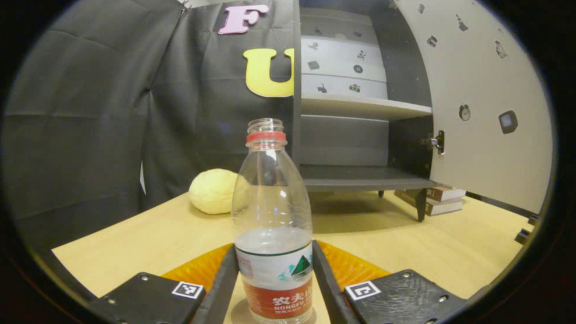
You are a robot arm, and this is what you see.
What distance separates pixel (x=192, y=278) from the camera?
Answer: In this image, the depth of pixel (x=192, y=278) is roughly 8.0 cm.
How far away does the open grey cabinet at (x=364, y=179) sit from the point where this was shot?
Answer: From the viewpoint of this photo, the open grey cabinet at (x=364, y=179) is 39.3 cm away.
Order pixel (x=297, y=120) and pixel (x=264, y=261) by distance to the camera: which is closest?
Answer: Out of pixel (x=297, y=120) and pixel (x=264, y=261), closest to the camera is pixel (x=264, y=261).
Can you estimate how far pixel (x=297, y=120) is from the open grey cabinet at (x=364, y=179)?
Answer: The straight-line distance between the open grey cabinet at (x=364, y=179) and pixel (x=297, y=120) is 21.3 cm.
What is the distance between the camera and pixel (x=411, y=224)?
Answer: Seen from the camera, pixel (x=411, y=224) lies at a depth of 38.4 cm.
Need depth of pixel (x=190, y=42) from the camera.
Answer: Pixel (x=190, y=42) sits 68.7 cm from the camera.
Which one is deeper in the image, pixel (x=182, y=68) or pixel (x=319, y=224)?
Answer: Between pixel (x=319, y=224) and pixel (x=182, y=68), the one lying at greater depth is pixel (x=182, y=68).
